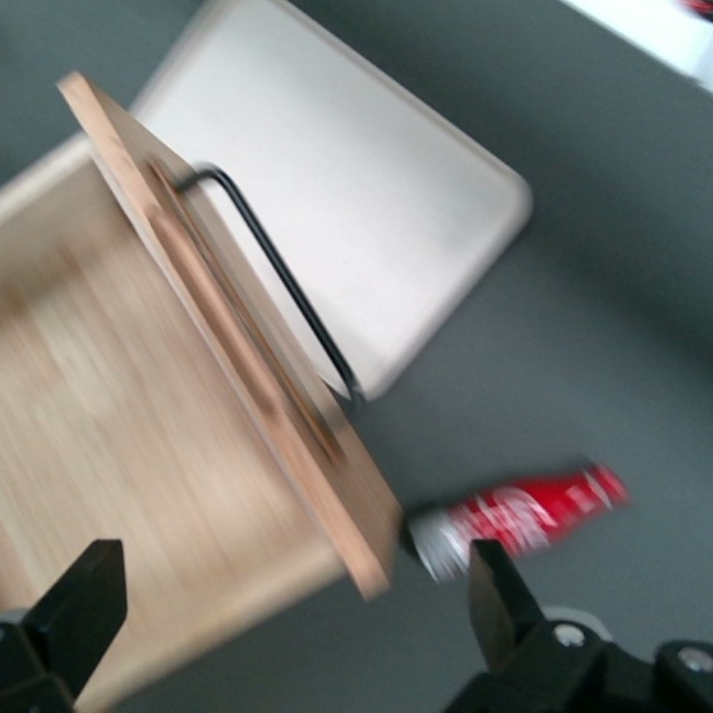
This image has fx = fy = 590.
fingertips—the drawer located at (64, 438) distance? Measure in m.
About 0.285 meters
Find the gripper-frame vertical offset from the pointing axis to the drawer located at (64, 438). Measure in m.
0.036 meters down
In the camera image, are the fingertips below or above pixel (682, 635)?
Above
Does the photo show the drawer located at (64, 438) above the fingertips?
Yes
